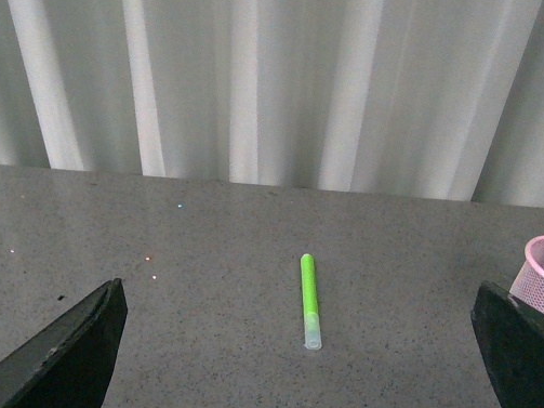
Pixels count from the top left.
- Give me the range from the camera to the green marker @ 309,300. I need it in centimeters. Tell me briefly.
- The green marker @ 309,300 appears at a camera distance of 46.0cm.
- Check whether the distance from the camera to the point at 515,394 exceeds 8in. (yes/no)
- No
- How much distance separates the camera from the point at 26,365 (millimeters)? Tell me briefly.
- The camera is separated from the point at 26,365 by 68mm.
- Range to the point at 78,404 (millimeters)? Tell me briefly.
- Relative to the camera, the point at 78,404 sits at a depth of 77mm.
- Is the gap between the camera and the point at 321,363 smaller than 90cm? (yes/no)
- Yes
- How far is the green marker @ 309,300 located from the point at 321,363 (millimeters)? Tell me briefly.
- As the crow flies, the green marker @ 309,300 to the point at 321,363 is 73mm.
